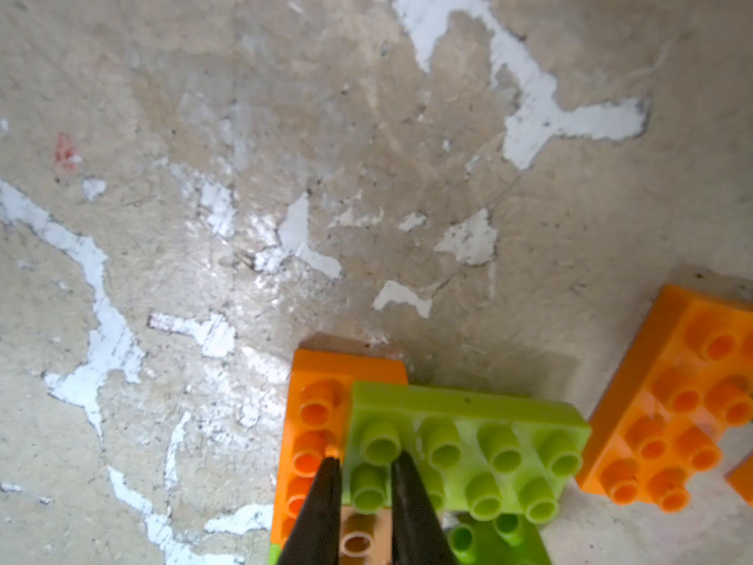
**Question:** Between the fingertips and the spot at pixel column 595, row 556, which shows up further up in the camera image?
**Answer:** The fingertips.

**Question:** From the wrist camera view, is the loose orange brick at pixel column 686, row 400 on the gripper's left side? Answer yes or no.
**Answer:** No.

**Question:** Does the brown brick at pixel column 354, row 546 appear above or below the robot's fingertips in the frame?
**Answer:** Below.

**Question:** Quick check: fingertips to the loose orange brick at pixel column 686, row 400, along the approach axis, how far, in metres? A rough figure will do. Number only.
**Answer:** 0.01

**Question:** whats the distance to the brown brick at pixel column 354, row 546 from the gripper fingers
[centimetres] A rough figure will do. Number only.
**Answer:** 2

